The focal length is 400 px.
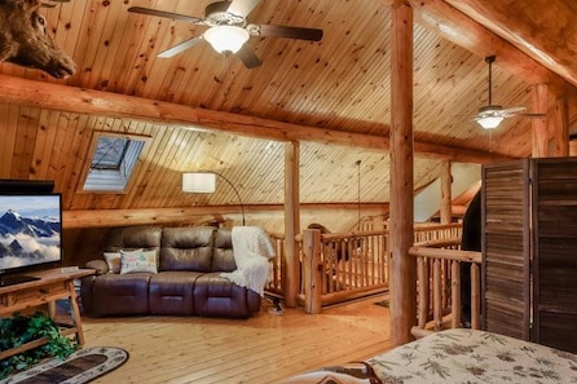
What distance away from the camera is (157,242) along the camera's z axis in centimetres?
509

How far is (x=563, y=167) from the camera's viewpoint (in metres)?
2.54

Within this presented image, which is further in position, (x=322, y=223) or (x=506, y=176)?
(x=322, y=223)

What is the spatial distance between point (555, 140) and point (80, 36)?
5.70 metres

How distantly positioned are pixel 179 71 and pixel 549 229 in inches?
136

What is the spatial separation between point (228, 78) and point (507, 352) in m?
3.68

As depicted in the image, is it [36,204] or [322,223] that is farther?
[322,223]

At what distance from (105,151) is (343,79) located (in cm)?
318

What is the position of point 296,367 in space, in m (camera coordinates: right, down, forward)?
(0.06, 1.43, 3.21)

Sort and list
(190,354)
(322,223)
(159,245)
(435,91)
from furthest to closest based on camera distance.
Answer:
(322,223), (435,91), (159,245), (190,354)

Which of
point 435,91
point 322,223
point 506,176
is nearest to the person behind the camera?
point 506,176

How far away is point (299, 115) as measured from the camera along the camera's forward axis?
17.6ft

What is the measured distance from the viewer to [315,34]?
2648 mm

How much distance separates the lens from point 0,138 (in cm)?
381

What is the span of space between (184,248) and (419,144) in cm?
452

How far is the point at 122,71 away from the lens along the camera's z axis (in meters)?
3.77

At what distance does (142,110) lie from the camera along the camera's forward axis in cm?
399

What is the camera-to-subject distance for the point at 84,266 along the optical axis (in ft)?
15.9

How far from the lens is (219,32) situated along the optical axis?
2.57 meters

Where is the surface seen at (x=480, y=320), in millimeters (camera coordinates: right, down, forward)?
(1458, 980, 3093)

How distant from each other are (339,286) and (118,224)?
10.1 ft

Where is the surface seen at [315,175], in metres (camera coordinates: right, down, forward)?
(0.45, -0.29, 7.05)

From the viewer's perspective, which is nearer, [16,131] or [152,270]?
[16,131]
